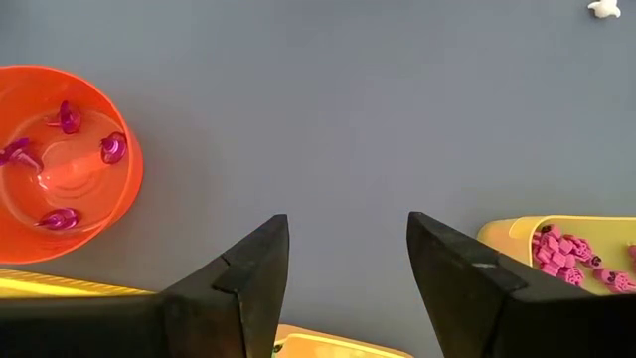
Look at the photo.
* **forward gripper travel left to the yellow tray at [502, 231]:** 11.2 cm
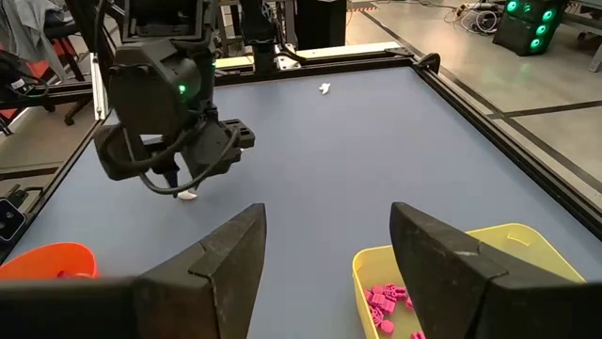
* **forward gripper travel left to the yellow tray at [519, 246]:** 16.6 cm
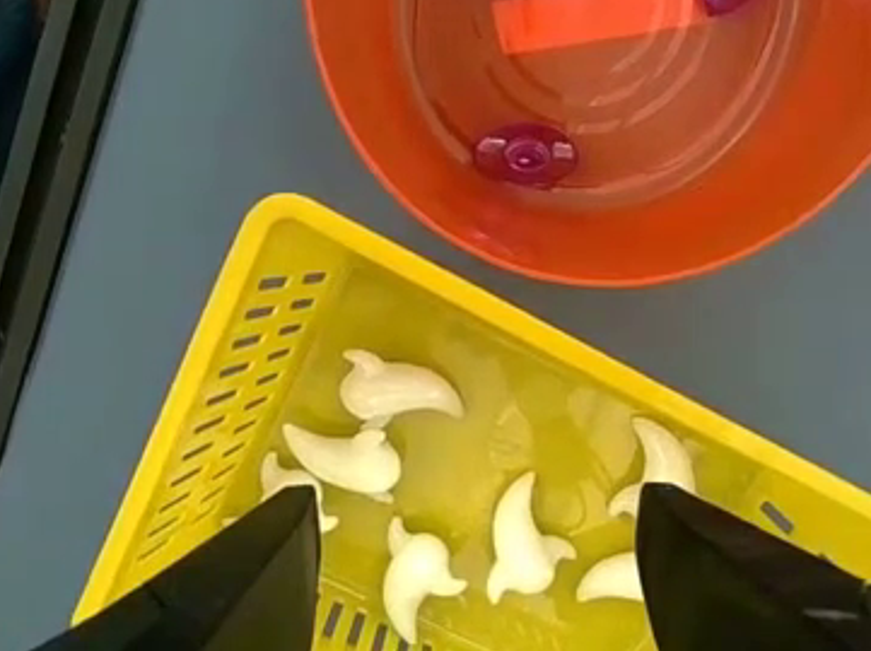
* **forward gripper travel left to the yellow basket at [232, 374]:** 6.3 cm
